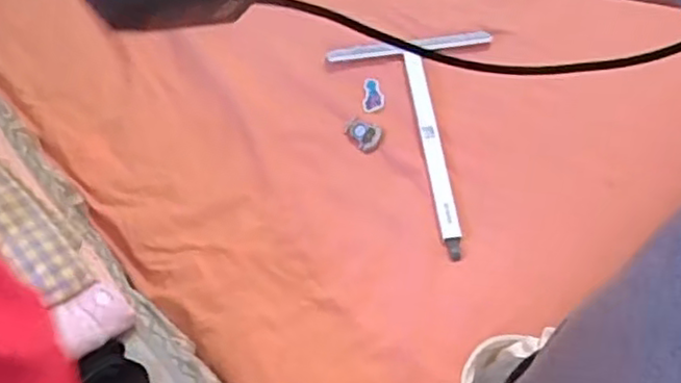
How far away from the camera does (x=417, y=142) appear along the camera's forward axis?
107.0 cm

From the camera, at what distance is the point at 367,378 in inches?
34.49

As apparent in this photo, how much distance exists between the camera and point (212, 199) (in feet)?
3.423

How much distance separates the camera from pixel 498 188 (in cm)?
100.2

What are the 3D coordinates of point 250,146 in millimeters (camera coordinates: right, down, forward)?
(-144, -73, 1125)

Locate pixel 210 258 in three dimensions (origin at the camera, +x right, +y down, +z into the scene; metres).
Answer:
(-0.182, 0.094, 0.987)

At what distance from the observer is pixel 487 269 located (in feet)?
3.103

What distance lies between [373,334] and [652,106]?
0.490m

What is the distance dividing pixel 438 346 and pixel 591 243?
0.247 m

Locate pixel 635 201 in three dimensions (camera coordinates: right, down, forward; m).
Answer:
(0.395, 0.013, 0.938)

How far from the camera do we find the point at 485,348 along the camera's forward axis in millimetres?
518

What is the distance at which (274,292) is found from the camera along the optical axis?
0.957 metres

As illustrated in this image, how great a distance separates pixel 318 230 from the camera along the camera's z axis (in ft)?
3.273

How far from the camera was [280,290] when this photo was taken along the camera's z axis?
0.958 metres

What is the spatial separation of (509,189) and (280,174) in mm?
342

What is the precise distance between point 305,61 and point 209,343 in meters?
0.507

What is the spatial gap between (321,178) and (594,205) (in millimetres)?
388

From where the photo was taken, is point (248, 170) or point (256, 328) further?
point (248, 170)

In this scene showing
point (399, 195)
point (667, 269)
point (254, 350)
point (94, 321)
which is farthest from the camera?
point (399, 195)

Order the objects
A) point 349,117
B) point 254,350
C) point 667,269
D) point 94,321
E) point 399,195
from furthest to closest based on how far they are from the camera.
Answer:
point 349,117, point 399,195, point 254,350, point 94,321, point 667,269

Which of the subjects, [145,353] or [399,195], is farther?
[399,195]

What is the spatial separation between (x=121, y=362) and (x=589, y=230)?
2.013 feet

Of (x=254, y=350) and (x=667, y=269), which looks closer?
(x=667, y=269)
